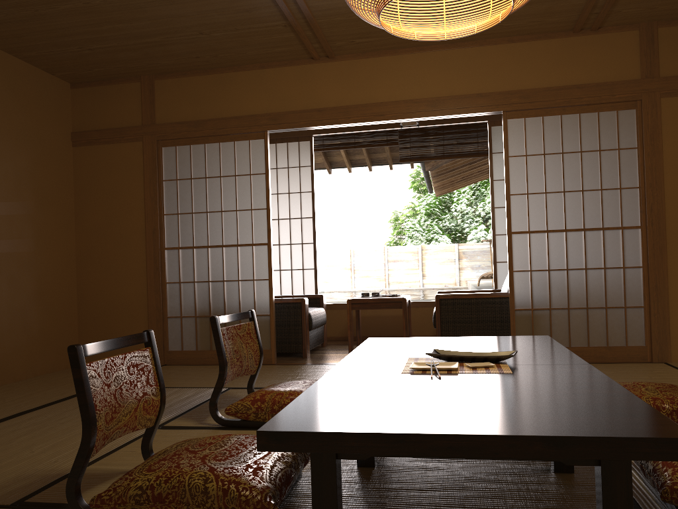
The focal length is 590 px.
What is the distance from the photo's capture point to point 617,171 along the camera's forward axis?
7684mm

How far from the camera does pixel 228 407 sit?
2.84 metres

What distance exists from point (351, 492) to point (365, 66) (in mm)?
3633

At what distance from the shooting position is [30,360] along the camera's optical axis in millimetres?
4600

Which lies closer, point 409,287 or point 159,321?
point 159,321

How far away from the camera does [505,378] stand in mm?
2009

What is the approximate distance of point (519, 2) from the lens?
2.20 meters

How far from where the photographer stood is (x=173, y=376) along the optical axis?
4428mm

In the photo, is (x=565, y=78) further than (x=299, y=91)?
No

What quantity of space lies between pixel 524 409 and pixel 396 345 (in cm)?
145

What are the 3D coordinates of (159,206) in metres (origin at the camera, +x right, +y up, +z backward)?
(-1.55, 0.52, -5.07)

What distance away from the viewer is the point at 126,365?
2.09 meters

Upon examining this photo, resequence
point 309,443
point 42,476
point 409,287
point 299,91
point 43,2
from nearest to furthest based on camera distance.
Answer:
1. point 309,443
2. point 42,476
3. point 43,2
4. point 299,91
5. point 409,287

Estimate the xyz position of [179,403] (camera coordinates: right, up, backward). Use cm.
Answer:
(-94, -81, -346)

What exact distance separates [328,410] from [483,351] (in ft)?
4.11

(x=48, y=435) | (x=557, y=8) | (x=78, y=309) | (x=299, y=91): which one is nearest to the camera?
(x=48, y=435)

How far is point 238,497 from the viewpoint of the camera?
167cm

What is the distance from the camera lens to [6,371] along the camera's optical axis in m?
4.35

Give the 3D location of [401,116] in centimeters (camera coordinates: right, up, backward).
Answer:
(50, 119, -466)

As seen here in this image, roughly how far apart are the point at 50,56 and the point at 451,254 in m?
9.04

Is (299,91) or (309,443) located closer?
(309,443)

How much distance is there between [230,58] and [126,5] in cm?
109

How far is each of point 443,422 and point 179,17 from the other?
11.5ft
